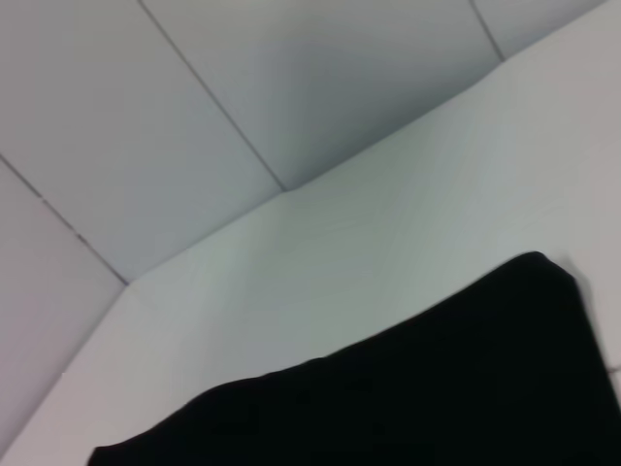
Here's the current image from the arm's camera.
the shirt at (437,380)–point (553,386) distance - 8.3 cm
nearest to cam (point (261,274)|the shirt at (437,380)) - The shirt at (437,380)
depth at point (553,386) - 33.4 cm
